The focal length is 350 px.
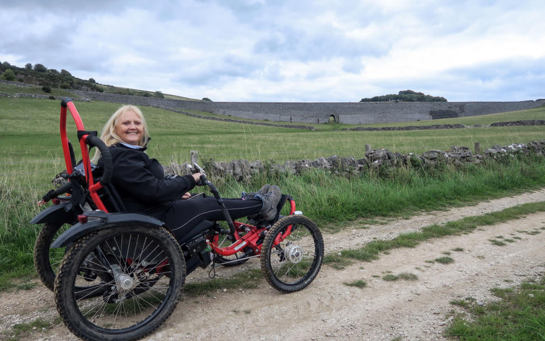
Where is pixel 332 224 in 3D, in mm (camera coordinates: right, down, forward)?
(1034, 936, 6023)

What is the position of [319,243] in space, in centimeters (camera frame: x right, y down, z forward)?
(53, 82, 393)

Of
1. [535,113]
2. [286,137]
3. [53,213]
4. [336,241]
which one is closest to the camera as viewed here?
[53,213]

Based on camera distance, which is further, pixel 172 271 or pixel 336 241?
pixel 336 241

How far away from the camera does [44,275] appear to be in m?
3.35

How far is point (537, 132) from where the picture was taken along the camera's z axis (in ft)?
92.2

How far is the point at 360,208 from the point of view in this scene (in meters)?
6.75

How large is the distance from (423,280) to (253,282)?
6.24ft

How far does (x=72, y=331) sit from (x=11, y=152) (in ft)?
55.5

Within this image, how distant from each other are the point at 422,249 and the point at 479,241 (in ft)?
3.46

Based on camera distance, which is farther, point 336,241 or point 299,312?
point 336,241

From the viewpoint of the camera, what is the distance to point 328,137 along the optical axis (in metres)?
31.3

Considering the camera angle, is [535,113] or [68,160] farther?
[535,113]

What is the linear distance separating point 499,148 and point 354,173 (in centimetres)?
649

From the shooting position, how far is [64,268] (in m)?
2.54

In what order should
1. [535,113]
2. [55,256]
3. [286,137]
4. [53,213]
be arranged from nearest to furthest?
1. [53,213]
2. [55,256]
3. [286,137]
4. [535,113]

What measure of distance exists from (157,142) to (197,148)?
4.27 metres

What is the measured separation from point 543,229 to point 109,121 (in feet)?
22.3

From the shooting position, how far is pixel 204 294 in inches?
142

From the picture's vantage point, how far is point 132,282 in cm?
289

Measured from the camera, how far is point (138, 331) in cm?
279

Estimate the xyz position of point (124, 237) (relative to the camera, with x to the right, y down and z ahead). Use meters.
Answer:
(-1.23, 0.55, 2.89)

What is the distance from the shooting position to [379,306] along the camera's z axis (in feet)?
10.9
